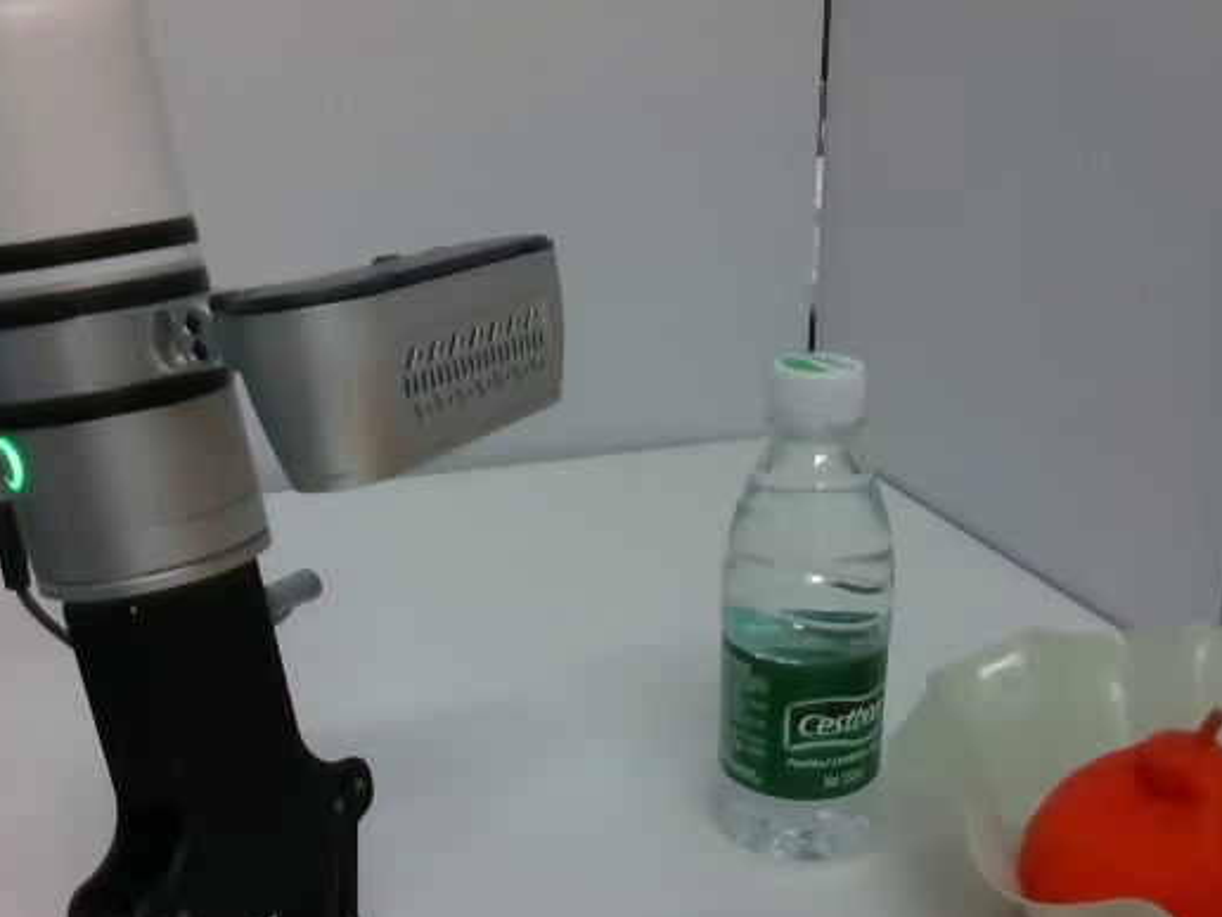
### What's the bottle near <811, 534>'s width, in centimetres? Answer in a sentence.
The bottle near <811, 534> has a width of 5.7 centimetres.

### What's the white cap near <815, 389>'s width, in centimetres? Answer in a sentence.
The white cap near <815, 389> has a width of 3.0 centimetres.

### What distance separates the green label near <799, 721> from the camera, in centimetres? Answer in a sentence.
Relative to the camera, the green label near <799, 721> sits at a depth of 48.8 centimetres.

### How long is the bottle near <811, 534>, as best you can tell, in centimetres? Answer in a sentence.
The longest side of the bottle near <811, 534> is approximately 17.9 centimetres.

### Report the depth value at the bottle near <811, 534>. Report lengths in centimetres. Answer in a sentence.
The bottle near <811, 534> appears at a camera distance of 47.3 centimetres.

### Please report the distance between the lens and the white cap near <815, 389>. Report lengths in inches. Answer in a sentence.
Seen from the camera, the white cap near <815, 389> lies at a depth of 17.9 inches.

